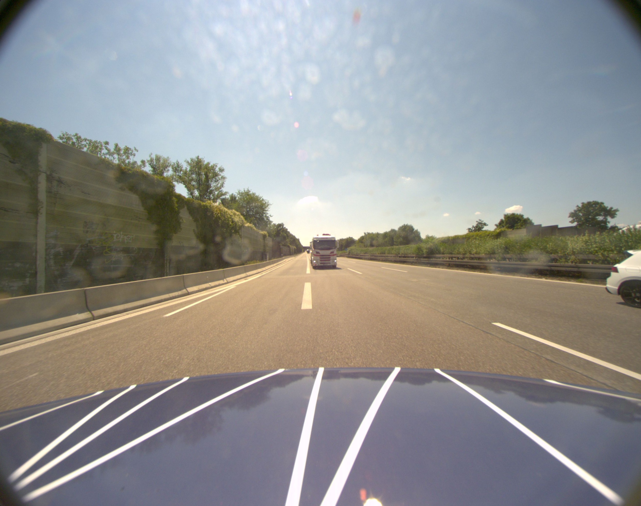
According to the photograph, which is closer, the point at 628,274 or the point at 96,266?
the point at 628,274

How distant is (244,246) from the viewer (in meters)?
23.0

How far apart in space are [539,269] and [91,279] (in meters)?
15.0

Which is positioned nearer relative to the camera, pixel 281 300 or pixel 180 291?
pixel 281 300

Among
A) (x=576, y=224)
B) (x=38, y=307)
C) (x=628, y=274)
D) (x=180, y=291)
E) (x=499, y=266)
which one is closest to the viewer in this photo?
(x=38, y=307)

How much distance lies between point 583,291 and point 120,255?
15009 millimetres

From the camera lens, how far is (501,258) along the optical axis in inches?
540

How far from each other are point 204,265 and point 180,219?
11.1ft

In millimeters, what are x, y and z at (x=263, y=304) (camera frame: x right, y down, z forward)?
(-1990, 1682, 7722)

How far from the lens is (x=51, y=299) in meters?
6.08

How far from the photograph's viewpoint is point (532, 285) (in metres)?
7.82

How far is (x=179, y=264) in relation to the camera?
1136 cm

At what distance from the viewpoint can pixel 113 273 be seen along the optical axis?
8111mm

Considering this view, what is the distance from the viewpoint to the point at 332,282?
12.9 metres

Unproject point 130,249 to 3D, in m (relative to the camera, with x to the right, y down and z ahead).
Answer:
(-7.39, -0.23, 8.69)

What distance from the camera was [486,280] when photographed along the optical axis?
11.3 m

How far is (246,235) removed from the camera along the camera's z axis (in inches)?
928

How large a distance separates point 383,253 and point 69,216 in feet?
113

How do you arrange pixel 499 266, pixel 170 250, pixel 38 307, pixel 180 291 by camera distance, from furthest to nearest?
pixel 499 266, pixel 170 250, pixel 180 291, pixel 38 307

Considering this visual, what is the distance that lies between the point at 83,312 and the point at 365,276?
12749 millimetres

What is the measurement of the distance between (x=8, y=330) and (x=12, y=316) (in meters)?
0.26

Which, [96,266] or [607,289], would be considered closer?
[607,289]

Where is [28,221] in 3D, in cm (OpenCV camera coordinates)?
(-791, -93, 608)
